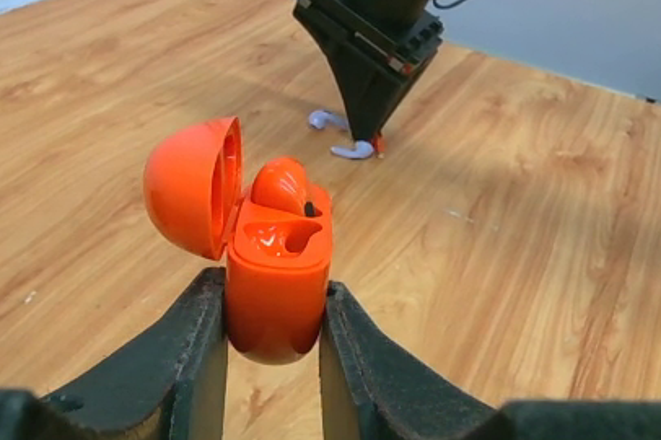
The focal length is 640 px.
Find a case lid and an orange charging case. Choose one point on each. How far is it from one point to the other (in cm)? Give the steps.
Case lid: pixel (192, 171), depth ≈ 11.7 cm
Orange charging case: pixel (275, 243), depth ≈ 12.4 cm
Gap in the image plane ≈ 2.0 cm
Depth gap = 12.4 − 11.7 = 0.7 cm
Straight-line distance = √(gap in the image plane² + depth gap²) = √(2.0² + 0.7²) = 2.1 cm
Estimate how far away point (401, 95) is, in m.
0.474
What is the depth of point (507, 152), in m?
0.529
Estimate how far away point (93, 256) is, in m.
0.400
